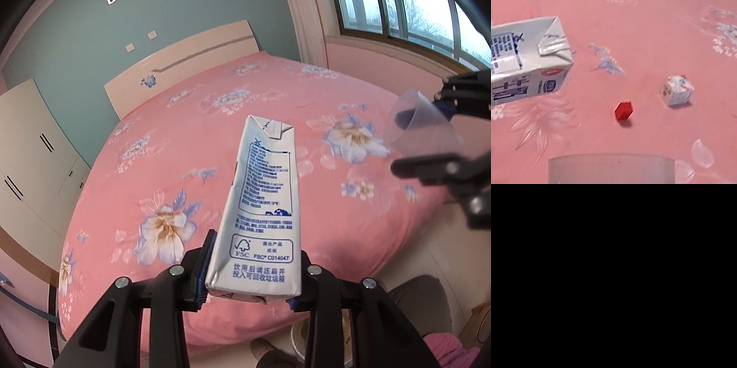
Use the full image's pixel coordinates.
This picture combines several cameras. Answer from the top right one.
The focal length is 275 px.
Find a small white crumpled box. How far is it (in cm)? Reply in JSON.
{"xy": [677, 91], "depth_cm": 53.8}
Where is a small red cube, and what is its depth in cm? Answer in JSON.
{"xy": [624, 110], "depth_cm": 49.2}
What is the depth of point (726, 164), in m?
0.49
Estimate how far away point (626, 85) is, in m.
0.57
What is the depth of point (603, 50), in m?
0.64
